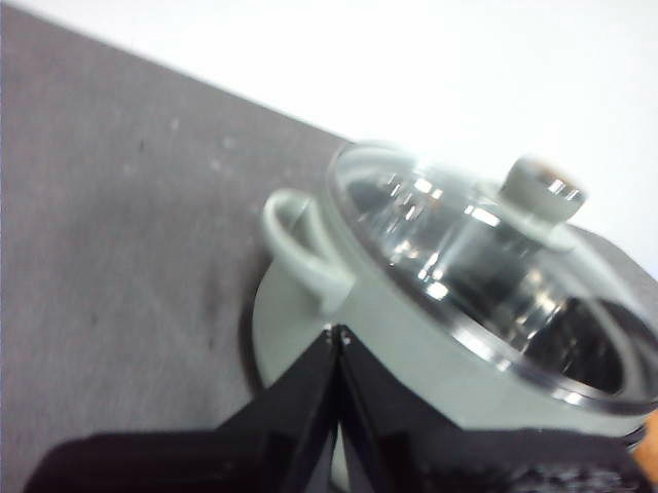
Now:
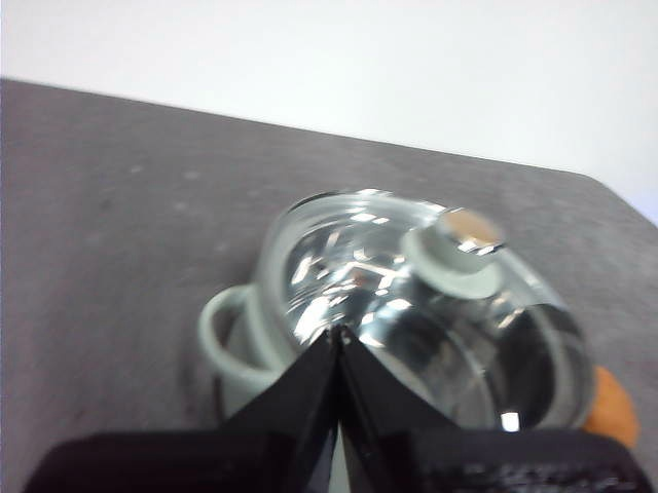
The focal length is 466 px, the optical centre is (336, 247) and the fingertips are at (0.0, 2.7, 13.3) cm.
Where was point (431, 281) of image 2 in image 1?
[510, 220]
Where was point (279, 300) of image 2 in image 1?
[348, 204]
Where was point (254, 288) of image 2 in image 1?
[314, 200]
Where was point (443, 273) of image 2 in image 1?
[523, 215]
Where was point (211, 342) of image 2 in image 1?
[276, 227]
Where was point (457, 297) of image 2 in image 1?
[535, 240]
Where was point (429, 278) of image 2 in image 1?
[508, 217]
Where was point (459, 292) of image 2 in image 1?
[538, 234]
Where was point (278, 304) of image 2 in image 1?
[347, 207]
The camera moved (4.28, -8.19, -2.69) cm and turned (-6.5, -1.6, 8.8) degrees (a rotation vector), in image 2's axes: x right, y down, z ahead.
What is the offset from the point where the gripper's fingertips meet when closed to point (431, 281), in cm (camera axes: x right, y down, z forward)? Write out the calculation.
Same point in image 1: (510, 220)
Lens distortion: small
With the camera's turn undone = (510, 220) rotated by (6.5, 1.6, -8.8) degrees = (517, 138)
Parallax in y = 138 - 281 = -143 px
Pixels from centre = 138 - 247 = -109 px
Depth = (focal length · move down - pixels from centre · move ahead) / parallax = (466 · (-8.19) - (-109) · (-2.69)) / (-143) = (-3816.54 - 293.21) / (-143) = -4109.75 / (-143) = 28.7 cm
Right of the camera = (x - centre x) · depth / focal length = (431 - 336) · 28.7 / 466 = 5.9 cm
Down from the camera = (y - centre y) · depth / focal length = (281 - 247) · 28.7 / 466 = 2.1 cm
From the fingertips = (right, down, depth) - fingertips = (5.9, 2.1, 28.7) - (0.0, 2.7, 13.3) = (5.9, -0.6, 15.4) cm
Between the fingers? no
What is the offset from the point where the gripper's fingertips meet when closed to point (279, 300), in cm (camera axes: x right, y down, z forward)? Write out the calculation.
Same point in image 1: (348, 204)
Lens distortion: small
With the camera's turn undone = (348, 204) rotated by (6.5, 1.6, -8.8) degrees = (350, 148)
Parallax in y = 148 - 300 = -152 px
Pixels from centre = 148 - 247 = -99 px
Depth = (focal length · move down - pixels from centre · move ahead) / parallax = (466 · (-8.19) - (-99) · (-2.69)) / (-152) = (-3816.54 - 266.31) / (-152) = -4082.85 / (-152) = 26.9 cm
Right of the camera = (x - centre x) · depth / focal length = (279 - 336) · 26.9 / 466 = -3.3 cm
Down from the camera = (y - centre y) · depth / focal length = (300 - 247) · 26.9 / 466 = 3.1 cm
From the fingertips = (right, down, depth) - fingertips = (-3.3, 3.1, 26.9) - (0.0, 2.7, 13.3) = (-3.3, 0.4, 13.6) cm
Between the fingers? no
